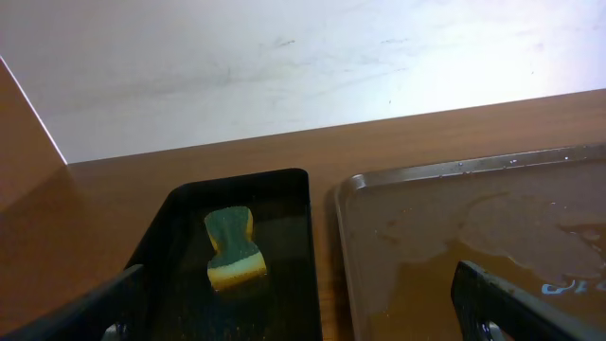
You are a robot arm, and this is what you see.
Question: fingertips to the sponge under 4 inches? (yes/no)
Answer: No

